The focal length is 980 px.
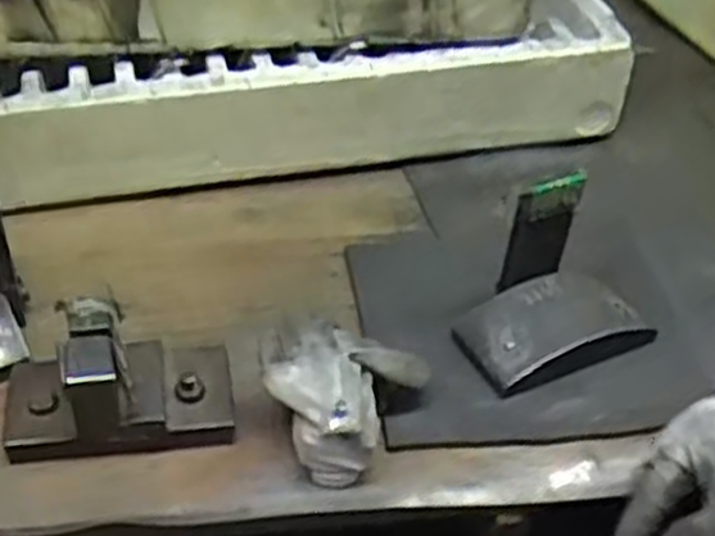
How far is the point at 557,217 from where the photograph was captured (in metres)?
0.617

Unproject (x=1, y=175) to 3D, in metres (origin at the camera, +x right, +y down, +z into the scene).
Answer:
(-0.258, -0.067, 0.695)

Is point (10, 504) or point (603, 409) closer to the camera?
point (10, 504)

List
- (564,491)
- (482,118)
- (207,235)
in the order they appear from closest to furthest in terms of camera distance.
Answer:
(564,491), (207,235), (482,118)

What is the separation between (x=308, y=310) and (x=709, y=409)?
266 millimetres

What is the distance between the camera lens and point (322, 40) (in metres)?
0.743

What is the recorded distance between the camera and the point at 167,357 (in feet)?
1.916

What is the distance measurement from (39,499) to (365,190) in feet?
1.165

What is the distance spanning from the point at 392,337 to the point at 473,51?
0.245 m

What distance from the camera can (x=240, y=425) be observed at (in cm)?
58.0

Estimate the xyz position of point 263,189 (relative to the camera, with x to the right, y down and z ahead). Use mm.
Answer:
(-74, -62, 764)

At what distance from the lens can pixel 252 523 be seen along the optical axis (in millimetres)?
552

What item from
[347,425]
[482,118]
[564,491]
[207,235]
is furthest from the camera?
[482,118]

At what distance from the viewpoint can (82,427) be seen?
21.78 inches

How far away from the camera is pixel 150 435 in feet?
1.835

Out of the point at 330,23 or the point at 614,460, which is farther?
the point at 330,23

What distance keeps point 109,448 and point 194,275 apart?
16.2 centimetres

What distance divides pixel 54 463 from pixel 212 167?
27.4 centimetres

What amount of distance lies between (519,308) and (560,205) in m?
0.070

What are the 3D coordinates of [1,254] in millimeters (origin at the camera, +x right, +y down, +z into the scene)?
(-221, -8, 596)

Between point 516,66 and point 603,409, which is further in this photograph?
point 516,66

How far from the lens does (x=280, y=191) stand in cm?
76.6

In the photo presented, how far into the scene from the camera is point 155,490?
21.79 inches
